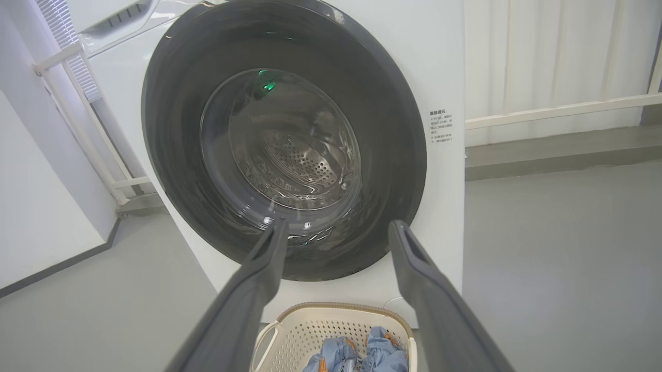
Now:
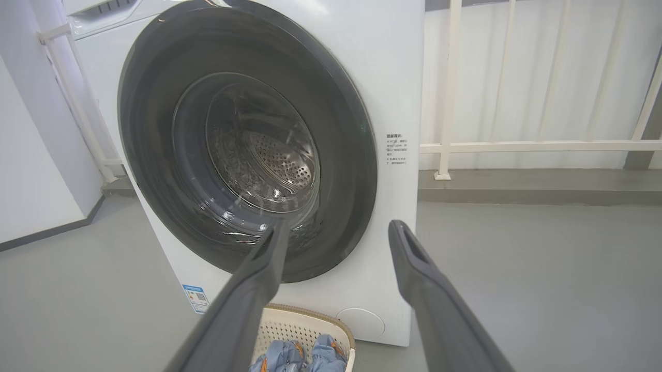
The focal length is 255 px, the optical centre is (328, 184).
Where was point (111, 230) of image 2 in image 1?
[132, 251]
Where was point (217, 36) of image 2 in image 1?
[244, 32]
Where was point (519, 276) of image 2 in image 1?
[556, 246]
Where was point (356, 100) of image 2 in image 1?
[399, 79]
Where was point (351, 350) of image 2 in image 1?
[411, 339]
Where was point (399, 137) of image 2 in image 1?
[443, 113]
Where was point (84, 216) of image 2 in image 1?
[103, 240]
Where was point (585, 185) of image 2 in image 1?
[605, 148]
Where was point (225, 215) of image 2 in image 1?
[266, 220]
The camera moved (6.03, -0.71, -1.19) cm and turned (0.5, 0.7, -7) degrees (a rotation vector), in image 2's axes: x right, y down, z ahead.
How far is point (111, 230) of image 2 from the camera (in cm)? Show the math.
In image 1: (132, 251)
Lens distortion: small
With the camera's turn undone = (132, 251) rotated by (-0.5, -0.7, 7) degrees = (120, 229)
Disparity in x = 120 - 111 = 9 px, too small to triangulate
Depth ≈ 120.5 cm
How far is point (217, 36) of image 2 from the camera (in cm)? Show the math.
In image 1: (244, 32)
Lens distortion: small
With the camera's turn undone = (244, 32) rotated by (-0.5, -0.7, 7) degrees = (260, 25)
Disparity in x = 260 - 217 = 43 px
Pixels from centre = 260 - 328 = -68 px
Depth = (focal length × move right - pixels from centre × move ahead) / disparity = (255 × 6.03 - (-68) × (-1.19)) / 43 = (1537.65 - 80.92) / 43 = 1456.73 / 43 = 33.9 cm
